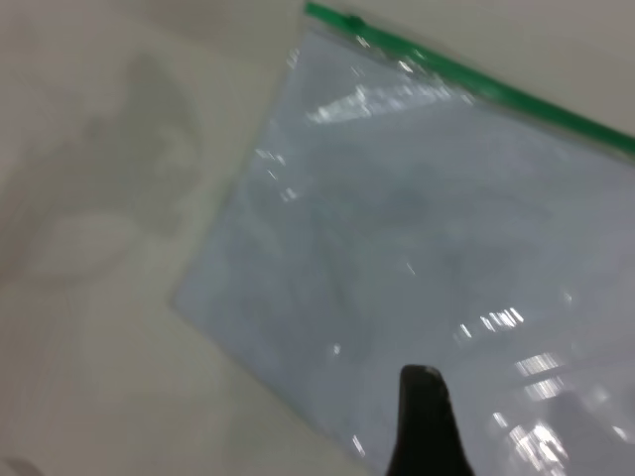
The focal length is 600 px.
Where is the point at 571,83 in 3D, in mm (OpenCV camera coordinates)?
(147, -90, 344)

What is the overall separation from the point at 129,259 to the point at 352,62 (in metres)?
0.22

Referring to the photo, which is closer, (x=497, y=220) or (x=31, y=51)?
(x=497, y=220)

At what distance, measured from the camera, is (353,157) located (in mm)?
393

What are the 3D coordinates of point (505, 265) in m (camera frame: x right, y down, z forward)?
(0.107, 0.012, 0.334)

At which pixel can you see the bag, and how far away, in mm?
[427,249], 356 mm

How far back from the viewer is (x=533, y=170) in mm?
341

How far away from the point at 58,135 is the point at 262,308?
10.12 inches

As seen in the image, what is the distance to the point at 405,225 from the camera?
0.37 m

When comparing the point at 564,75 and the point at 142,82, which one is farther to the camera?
the point at 142,82

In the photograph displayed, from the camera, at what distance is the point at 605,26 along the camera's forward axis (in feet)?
1.13

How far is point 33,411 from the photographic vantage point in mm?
463

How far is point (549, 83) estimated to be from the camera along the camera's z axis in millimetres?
349

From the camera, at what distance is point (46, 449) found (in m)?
0.45

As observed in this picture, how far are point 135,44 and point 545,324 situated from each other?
15.13 inches

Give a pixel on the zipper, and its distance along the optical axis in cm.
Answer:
(476, 80), 36.8 cm

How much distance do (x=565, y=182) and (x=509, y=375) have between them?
109 mm

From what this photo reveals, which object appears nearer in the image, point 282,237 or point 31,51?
point 282,237

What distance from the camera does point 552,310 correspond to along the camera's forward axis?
318 mm
